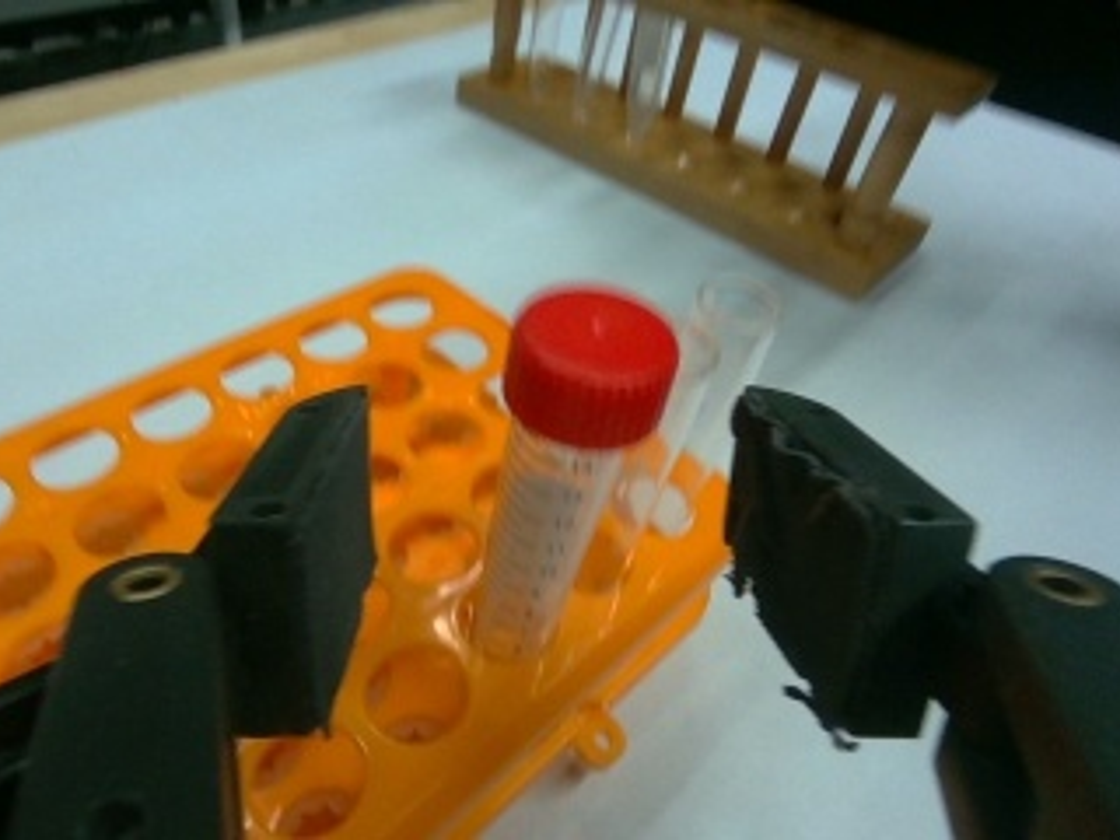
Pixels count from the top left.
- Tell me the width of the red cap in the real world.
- 0.8 in
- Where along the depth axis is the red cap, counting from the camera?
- 3.5 in
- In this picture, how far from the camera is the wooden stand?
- 13.1 in
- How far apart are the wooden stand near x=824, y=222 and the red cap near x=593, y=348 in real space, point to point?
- 11.4 in
